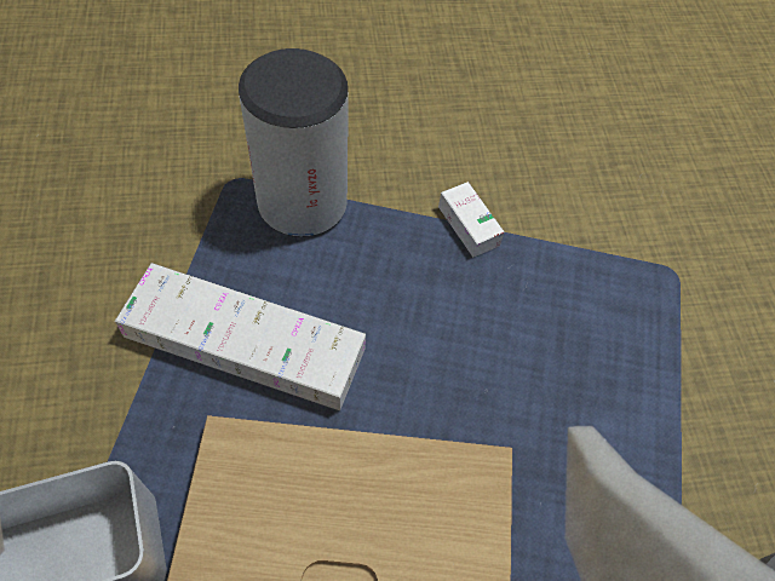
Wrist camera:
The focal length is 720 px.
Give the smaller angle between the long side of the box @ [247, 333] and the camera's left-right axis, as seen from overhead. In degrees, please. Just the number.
19
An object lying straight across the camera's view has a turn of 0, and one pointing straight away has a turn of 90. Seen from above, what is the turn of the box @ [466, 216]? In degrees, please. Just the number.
62
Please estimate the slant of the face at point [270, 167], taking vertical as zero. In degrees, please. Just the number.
0
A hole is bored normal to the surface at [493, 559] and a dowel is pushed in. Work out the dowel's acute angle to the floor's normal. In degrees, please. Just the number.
0
